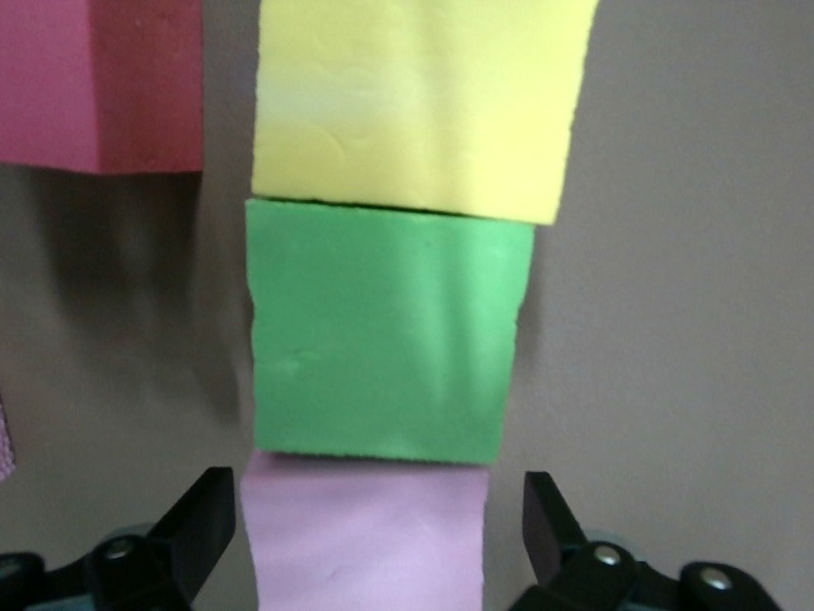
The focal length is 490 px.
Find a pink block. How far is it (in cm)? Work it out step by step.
Position in the image: (369, 541)
Endpoints: (248, 530), (482, 542)
Apparent size = √((482 - 248)² + (542 - 530)²) = 234 px
Physical size ≈ 5.8 cm
Depth = focal length · physical size / apparent size = 490 · 5.8 / 234 = 12.1 cm
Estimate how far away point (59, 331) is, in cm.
16.4
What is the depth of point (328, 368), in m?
0.109
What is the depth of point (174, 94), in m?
0.125
